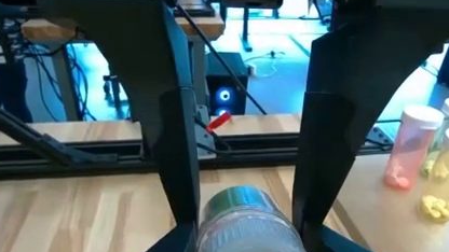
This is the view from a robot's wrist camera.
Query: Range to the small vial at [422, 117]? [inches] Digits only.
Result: 9.5
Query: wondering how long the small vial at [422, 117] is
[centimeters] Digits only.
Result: 6.3
